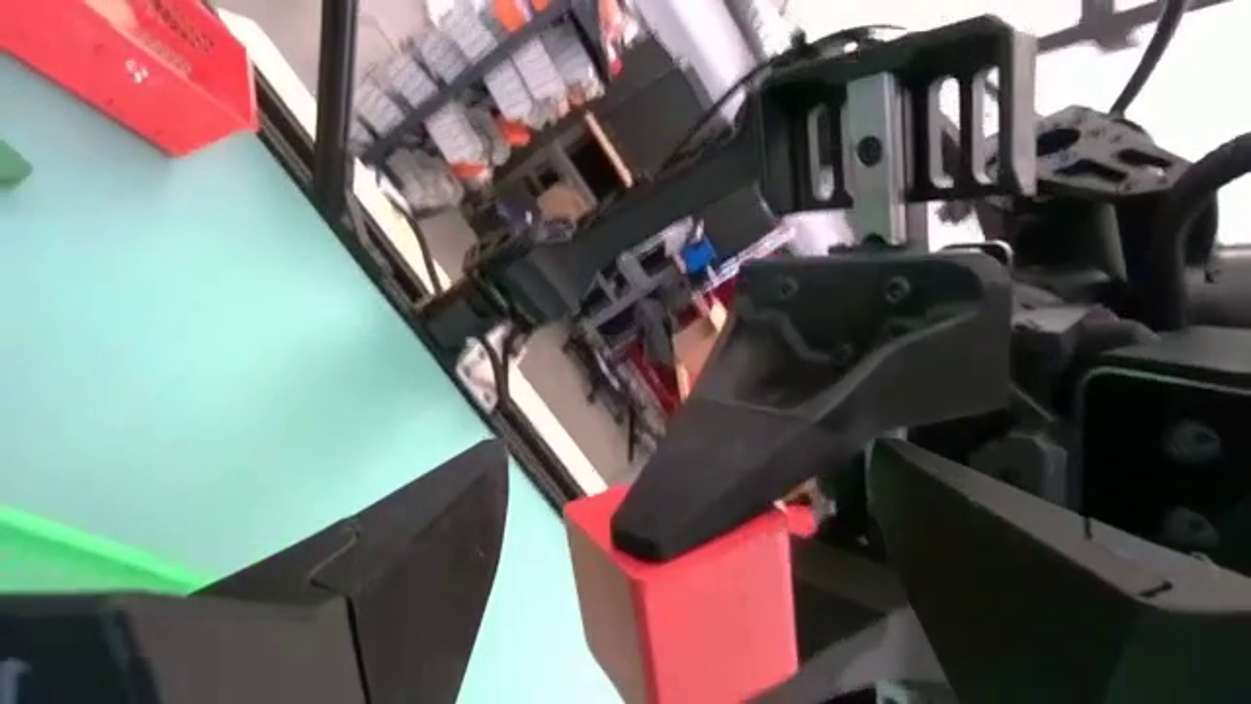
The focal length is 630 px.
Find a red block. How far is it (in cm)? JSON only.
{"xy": [689, 616], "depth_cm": 9.3}
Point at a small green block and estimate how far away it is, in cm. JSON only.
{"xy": [14, 167], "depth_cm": 28.2}
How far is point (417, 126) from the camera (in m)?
2.360
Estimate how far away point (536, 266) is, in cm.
52.2
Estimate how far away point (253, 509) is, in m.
0.307
